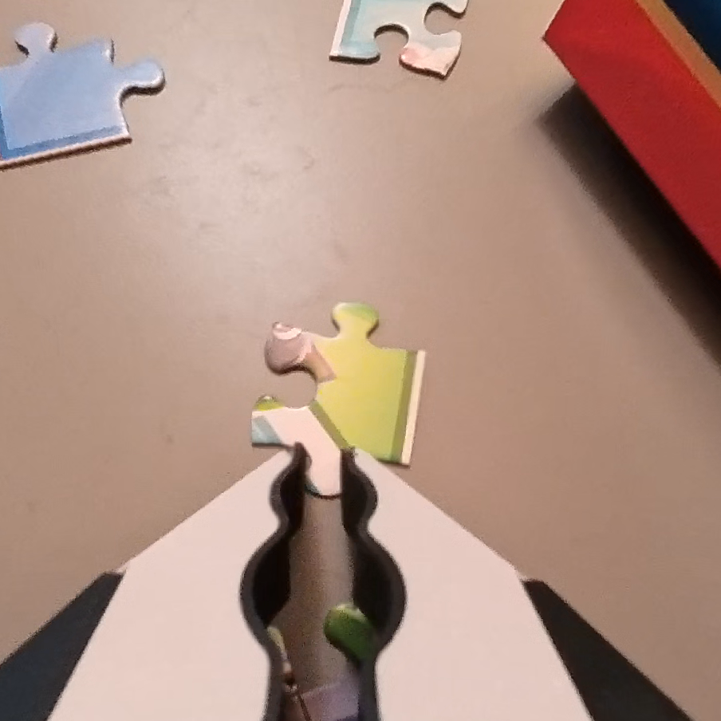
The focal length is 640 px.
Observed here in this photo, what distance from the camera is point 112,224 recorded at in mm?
180

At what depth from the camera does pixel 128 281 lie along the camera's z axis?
173 mm

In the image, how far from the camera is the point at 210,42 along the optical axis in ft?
0.675

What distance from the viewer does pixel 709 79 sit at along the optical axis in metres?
0.158

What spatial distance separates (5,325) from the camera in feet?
0.547

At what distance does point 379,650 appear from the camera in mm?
134

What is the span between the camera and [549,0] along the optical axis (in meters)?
0.217

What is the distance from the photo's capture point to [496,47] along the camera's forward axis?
0.686 feet
